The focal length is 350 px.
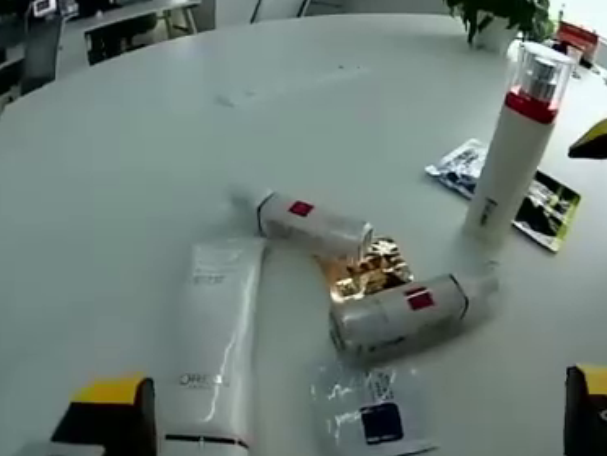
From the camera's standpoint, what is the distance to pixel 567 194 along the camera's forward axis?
303 mm

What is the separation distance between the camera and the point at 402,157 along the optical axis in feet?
1.178

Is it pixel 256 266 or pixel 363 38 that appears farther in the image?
pixel 363 38

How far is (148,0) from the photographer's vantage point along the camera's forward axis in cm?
250.9

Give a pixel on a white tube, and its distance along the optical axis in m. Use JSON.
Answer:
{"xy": [212, 365], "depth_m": 0.167}

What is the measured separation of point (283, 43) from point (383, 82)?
0.340 meters

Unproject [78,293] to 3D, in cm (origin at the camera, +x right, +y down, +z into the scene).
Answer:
(-18.4, 5.3, 23.0)

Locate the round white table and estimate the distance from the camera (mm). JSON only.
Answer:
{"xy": [160, 153], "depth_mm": 373}

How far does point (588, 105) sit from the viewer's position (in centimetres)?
58.2

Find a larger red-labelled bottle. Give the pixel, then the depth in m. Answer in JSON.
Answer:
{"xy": [404, 313], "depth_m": 0.186}

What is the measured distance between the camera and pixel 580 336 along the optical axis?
18.6cm

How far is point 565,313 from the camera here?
202 mm

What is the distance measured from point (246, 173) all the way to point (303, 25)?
2.729 feet

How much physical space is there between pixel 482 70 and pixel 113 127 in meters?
0.756

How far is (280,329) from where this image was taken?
0.213 m

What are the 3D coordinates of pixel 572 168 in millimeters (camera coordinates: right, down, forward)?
(359, -80, 354)

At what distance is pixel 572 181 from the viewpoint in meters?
0.330

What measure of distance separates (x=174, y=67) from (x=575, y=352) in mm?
779

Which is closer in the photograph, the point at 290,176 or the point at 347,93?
the point at 290,176

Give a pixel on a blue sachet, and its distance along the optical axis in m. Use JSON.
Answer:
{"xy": [371, 417], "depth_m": 0.168}

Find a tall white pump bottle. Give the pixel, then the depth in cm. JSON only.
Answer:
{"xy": [516, 145], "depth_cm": 20.0}

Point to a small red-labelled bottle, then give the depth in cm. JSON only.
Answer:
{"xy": [308, 220], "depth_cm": 24.3}

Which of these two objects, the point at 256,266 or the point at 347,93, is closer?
the point at 256,266
